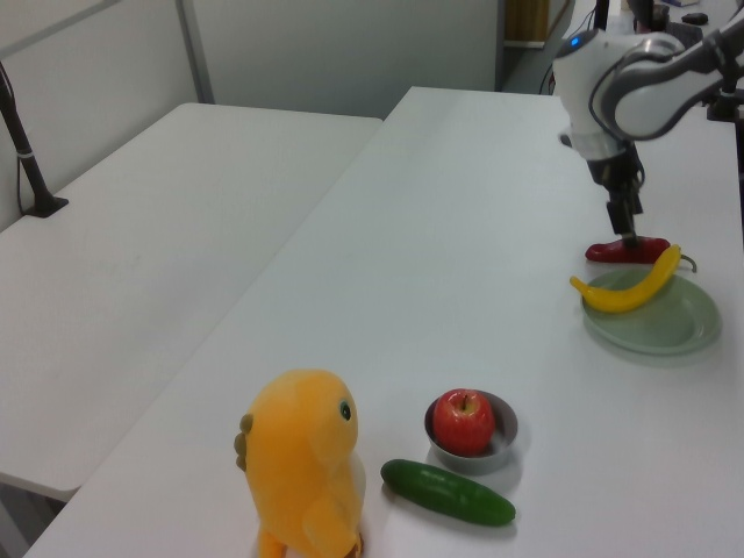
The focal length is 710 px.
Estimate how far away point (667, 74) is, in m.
0.892
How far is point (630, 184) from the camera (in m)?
1.148
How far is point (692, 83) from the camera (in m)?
0.886
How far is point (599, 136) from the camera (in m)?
1.057
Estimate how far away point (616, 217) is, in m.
1.107
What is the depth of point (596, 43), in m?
0.992
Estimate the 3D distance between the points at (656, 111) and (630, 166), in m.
0.190
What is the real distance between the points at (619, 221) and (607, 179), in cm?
6.8
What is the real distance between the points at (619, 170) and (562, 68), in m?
0.188
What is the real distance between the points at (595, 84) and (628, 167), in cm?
15.4
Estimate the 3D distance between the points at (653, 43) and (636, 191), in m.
0.278
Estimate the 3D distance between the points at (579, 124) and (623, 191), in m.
0.134
